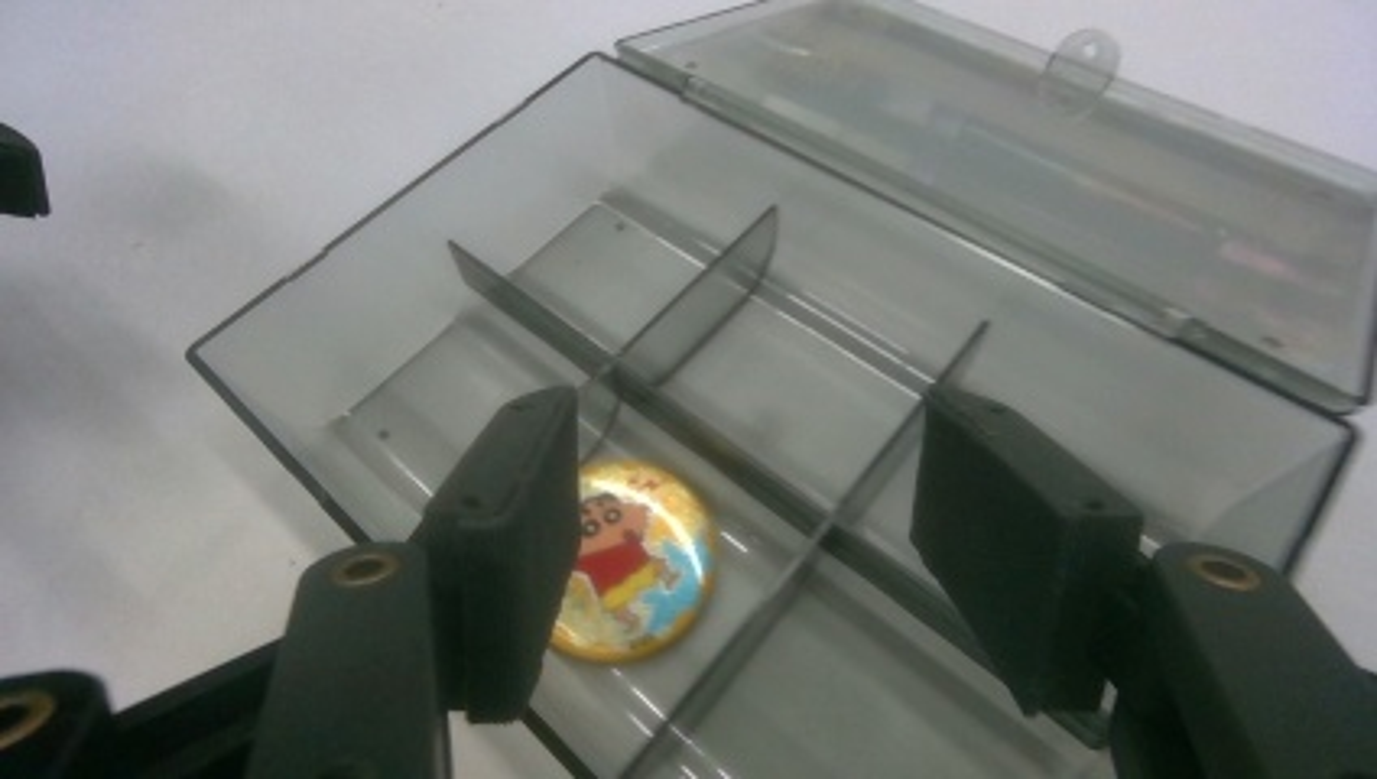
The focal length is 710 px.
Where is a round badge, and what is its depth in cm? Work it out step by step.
Location: (638, 589)
Opposite edges: (623, 662), (657, 470)
Span in the image = √((657 - 623)² + (662 - 470)²) = 195 px
Actual span ≈ 4.2 cm
Depth = focal length × actual span / span in the image = 710 × 4.2 / 195 = 15.3 cm
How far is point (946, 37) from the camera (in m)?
0.251
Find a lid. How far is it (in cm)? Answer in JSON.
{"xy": [1187, 219], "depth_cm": 20.1}
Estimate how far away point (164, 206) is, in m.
0.236
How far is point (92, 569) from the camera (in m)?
0.171
